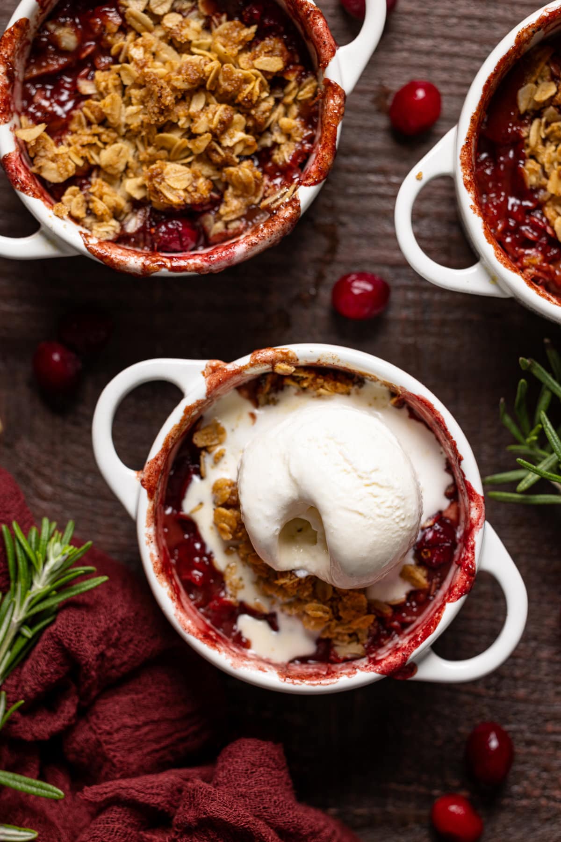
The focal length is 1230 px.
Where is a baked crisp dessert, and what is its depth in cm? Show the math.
Pixel: (298, 590)
Edges: (212, 408), (393, 638)
Apparent size = √((393 - 212)² + (638 - 408)²) = 293 px
True size ≈ 8.5 cm
Distance from the camera = focal length · true size / apparent size = 1230 · 8.5 / 293 = 35.7 cm
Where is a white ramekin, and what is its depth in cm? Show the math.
Pixel: (190, 620)
Edges: (103, 395), (513, 648)
Apparent size = √((513 - 103)² + (648 - 395)²) = 482 px
True size ≈ 13.5 cm
Distance from the camera = focal length · true size / apparent size = 1230 · 13.5 / 482 = 34.5 cm
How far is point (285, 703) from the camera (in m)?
0.388
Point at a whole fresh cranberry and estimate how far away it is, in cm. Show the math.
Pixel: (489, 753)
Edges: (487, 722), (492, 786)
Apparent size = √((492 - 487)² + (786 - 722)²) = 64 px
True size ≈ 1.9 cm
Distance from the camera = focal length · true size / apparent size = 1230 · 1.9 / 64 = 36.5 cm
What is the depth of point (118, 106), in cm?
35.7
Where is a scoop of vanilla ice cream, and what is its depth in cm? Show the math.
Pixel: (330, 495)
Edges: (253, 438), (405, 554)
Apparent size = √((405 - 253)² + (554 - 438)²) = 191 px
True size ≈ 5.2 cm
Distance from the camera = focal length · true size / apparent size = 1230 · 5.2 / 191 = 33.5 cm
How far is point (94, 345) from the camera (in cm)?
38.1
